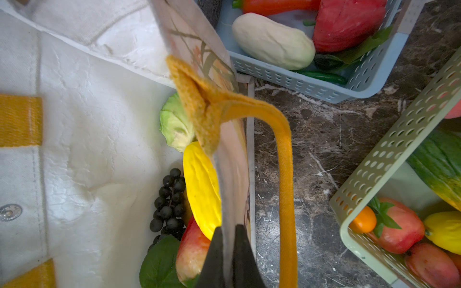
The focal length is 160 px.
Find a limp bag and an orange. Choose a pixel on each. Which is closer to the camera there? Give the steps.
Limp bag: at (199, 84), depth ≈ 6.4 cm
Orange: at (362, 224), depth ≈ 18.2 cm
Comparison: 6.4 < 18.2
Answer: limp bag
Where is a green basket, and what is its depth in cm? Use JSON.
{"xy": [383, 176], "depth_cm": 16.2}
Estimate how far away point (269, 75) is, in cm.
22.6
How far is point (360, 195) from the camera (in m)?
0.18
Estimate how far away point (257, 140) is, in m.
0.28
